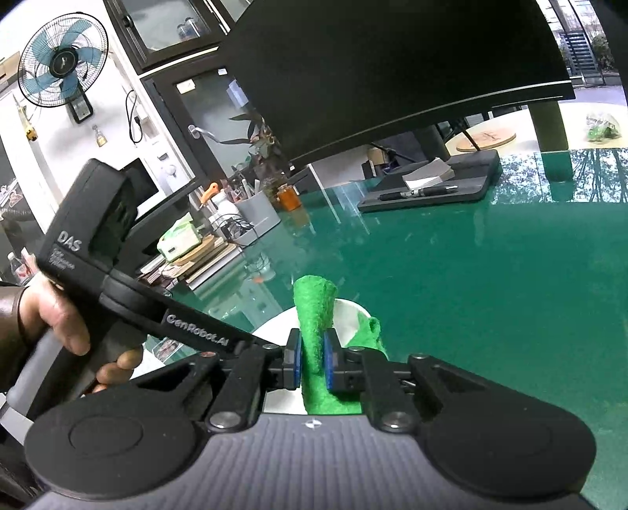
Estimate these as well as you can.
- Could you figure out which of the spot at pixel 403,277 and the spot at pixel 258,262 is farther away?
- the spot at pixel 258,262
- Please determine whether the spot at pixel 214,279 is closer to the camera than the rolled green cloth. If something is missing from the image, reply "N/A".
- no
